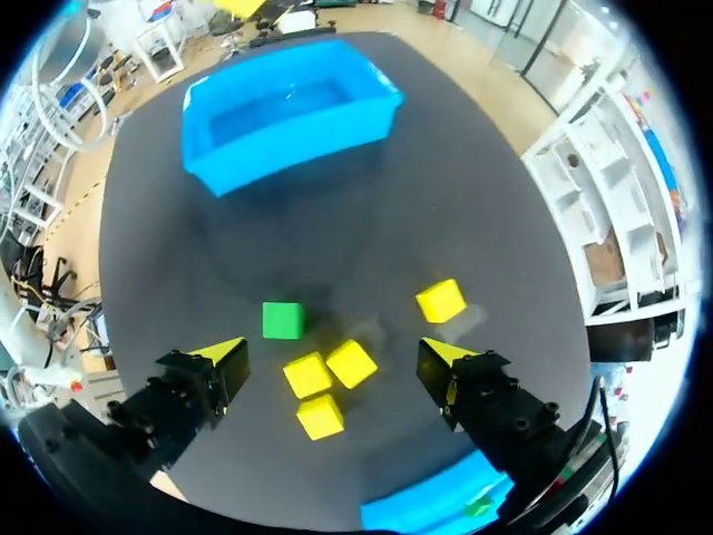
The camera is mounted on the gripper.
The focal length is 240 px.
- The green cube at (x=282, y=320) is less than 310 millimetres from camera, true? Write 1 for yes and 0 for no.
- 1
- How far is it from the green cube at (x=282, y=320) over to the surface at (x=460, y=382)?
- The surface at (x=460, y=382) lies at a distance from the green cube at (x=282, y=320) of about 145 millimetres.
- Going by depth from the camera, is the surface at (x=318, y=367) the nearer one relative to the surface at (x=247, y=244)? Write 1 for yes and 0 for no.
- 1
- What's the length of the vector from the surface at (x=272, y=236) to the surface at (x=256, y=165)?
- A string stretched from the surface at (x=272, y=236) to the surface at (x=256, y=165) would measure 78 millimetres.
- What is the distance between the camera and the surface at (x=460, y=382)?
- Measured from the camera, the surface at (x=460, y=382) is 64 millimetres away.
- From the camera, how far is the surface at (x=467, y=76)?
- The camera is separated from the surface at (x=467, y=76) by 1265 millimetres.
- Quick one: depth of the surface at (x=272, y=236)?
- From where the picture was taken, the surface at (x=272, y=236) is about 228 millimetres away.
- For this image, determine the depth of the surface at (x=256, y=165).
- Seen from the camera, the surface at (x=256, y=165) lies at a depth of 219 millimetres.
